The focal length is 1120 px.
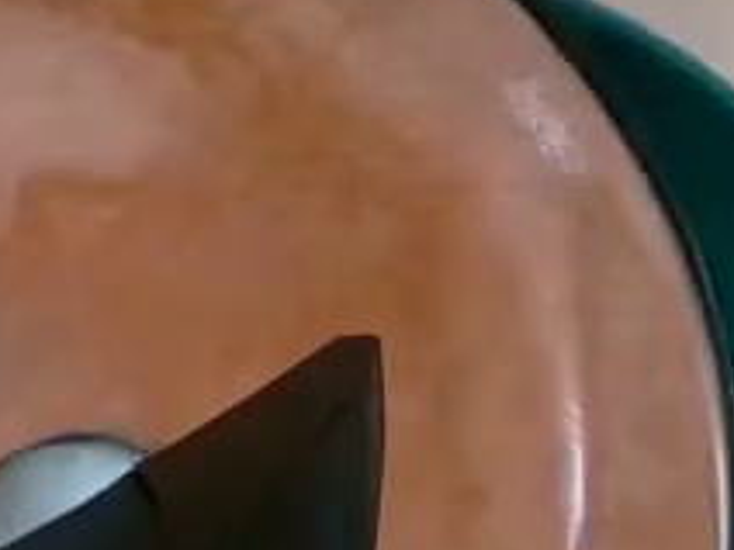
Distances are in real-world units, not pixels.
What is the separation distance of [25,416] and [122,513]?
0.276 feet

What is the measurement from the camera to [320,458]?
0.084 metres

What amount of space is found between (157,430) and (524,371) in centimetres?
4.8

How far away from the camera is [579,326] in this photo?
0.141 meters

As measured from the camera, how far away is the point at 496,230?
0.462 ft

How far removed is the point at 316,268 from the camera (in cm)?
14.8

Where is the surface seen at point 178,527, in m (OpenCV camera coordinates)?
(-0.011, 0.015, 0.071)

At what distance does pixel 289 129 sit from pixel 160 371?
3.6 cm

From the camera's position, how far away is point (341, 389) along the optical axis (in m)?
0.094

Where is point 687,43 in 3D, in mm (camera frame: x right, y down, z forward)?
(59, -42, 198)

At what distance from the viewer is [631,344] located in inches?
5.50

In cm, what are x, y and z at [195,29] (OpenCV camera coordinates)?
(-2.1, -3.0, 14.0)

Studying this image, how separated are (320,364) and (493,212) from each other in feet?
0.156

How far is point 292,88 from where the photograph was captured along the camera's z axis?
0.463ft

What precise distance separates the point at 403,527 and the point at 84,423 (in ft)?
0.144

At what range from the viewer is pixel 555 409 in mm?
144

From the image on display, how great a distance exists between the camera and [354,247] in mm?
146
